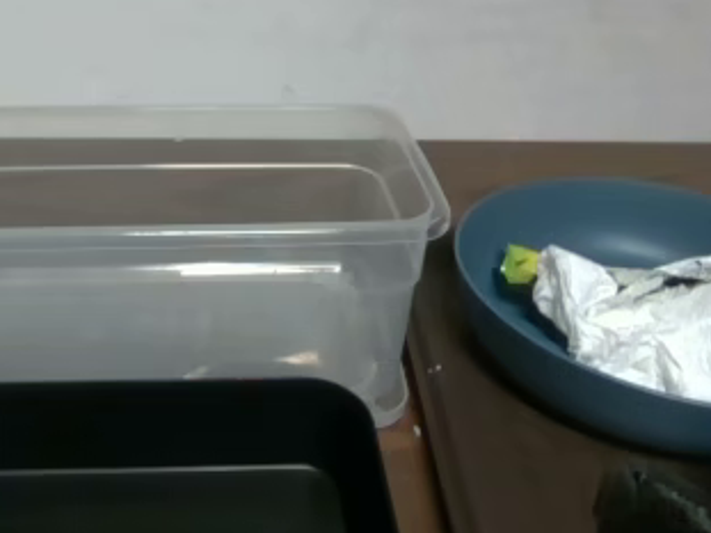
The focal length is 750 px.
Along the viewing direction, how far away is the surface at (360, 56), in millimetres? The surface at (360, 56) sits about 587 millimetres away.
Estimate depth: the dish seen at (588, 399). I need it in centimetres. Close to 33.4 centimetres.
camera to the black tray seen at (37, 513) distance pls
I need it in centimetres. Somewhere near 28.3 centimetres.
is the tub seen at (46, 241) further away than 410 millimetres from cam No
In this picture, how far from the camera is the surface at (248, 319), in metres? About 0.308 metres.
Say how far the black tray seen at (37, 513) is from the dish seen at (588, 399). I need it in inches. It's about 9.2 inches.
